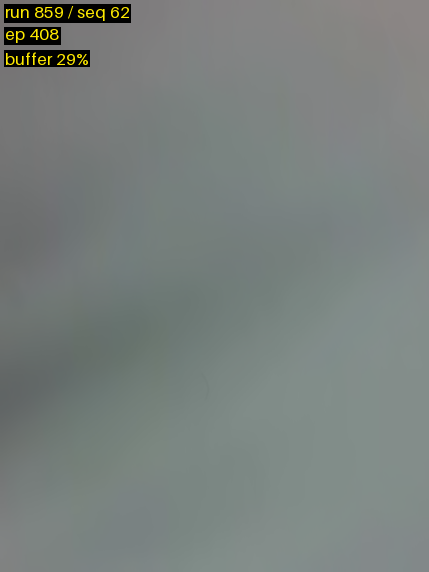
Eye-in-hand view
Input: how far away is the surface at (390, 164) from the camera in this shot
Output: Close to 35.8 cm.
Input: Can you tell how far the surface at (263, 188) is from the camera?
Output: Close to 34.6 cm.
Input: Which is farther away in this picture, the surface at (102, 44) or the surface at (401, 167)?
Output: I'd go with the surface at (401, 167).
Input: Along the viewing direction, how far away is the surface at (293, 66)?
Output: Maybe 33.1 cm.
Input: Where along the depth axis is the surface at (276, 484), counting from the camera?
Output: 40.5 cm, roughly.
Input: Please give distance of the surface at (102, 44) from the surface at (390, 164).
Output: About 12.3 cm.
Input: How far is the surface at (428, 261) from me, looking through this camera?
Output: Depth: 38.2 cm.
